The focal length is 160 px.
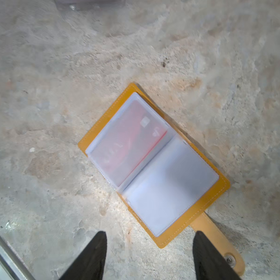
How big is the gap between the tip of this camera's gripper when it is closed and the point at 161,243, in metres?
0.10

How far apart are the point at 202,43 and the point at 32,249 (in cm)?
34.1

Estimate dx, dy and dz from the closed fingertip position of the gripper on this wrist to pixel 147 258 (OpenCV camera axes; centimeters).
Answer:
(0.6, 7.5, 8.8)

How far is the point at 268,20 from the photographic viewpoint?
17.3 centimetres

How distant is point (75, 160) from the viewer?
21.9 cm

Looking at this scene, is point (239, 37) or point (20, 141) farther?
point (20, 141)

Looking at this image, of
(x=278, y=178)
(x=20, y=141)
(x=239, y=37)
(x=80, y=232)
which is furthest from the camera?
(x=20, y=141)

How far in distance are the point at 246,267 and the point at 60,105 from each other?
0.29 metres

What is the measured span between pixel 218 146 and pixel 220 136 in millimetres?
11

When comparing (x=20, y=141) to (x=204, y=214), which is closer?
(x=204, y=214)

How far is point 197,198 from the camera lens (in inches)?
6.45

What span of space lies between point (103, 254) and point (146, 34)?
225mm

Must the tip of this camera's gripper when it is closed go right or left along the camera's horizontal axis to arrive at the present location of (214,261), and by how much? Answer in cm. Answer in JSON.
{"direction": "right", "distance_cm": 2.9}

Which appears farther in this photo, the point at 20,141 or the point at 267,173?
the point at 20,141

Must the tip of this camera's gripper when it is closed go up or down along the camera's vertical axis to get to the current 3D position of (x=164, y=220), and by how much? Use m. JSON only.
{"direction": "down", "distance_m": 0.029}

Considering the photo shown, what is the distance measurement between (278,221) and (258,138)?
0.08 m

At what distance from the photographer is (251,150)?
0.16 meters

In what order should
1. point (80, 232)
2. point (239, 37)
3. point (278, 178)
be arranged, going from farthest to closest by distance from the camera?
point (80, 232), point (239, 37), point (278, 178)

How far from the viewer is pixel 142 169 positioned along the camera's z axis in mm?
182

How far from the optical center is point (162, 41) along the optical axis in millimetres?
203

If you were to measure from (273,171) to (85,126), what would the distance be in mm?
227

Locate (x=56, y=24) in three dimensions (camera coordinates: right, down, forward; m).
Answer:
(-0.124, -0.160, 0.252)

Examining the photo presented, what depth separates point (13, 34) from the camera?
0.899 ft

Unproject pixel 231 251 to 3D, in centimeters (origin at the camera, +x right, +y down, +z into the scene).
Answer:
(8.9, 10.0, 14.1)

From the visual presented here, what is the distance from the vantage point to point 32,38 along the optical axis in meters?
0.26

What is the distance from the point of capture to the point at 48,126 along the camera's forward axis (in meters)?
0.24

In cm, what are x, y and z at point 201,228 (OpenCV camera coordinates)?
(6.8, 9.2, 16.3)
